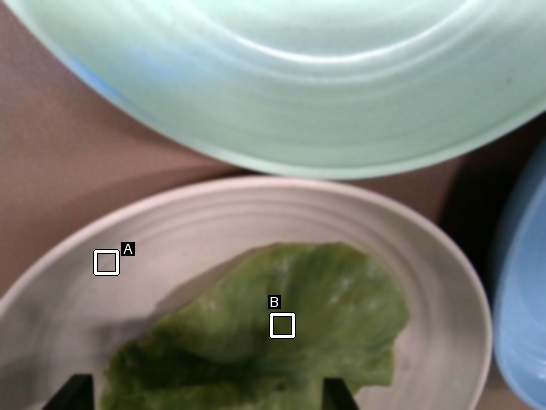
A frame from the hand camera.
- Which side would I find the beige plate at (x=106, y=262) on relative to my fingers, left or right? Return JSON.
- {"value": "left"}
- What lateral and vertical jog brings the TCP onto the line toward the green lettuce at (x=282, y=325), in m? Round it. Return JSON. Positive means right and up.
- {"right_m": 0.03, "up_m": 0.03}
